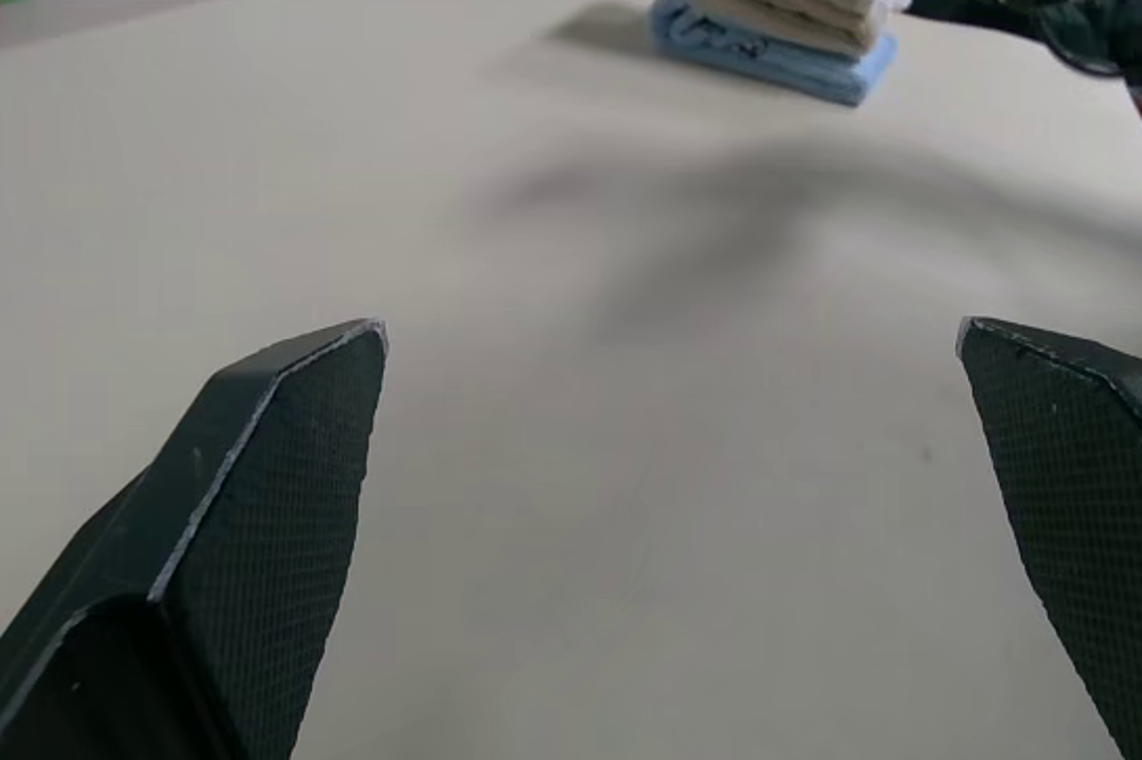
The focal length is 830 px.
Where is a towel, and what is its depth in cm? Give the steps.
Location: (692, 36)
Endpoints: (652, 27), (882, 73)
Size in the image = √((882 − 652)² + (73 − 27)²) = 235 px
Physical size ≈ 15.0 cm
Depth = focal length × physical size ÷ size in the image = 830 × 15.0 ÷ 235 = 53.0 cm
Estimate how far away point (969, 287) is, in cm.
32.5
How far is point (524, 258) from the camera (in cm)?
29.2
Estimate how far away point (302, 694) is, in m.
0.074
